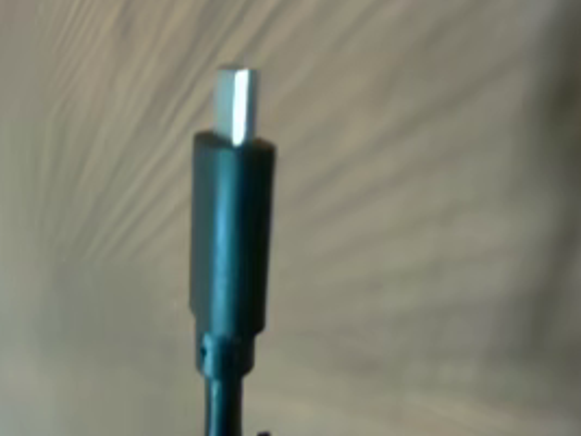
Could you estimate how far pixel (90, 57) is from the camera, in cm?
24.4 centimeters
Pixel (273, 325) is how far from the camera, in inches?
7.4 inches
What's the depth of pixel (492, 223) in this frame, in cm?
11.6 centimeters
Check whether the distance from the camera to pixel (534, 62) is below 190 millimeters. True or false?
true
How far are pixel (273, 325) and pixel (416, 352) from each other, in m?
0.055 meters
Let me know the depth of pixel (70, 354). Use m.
0.413 meters
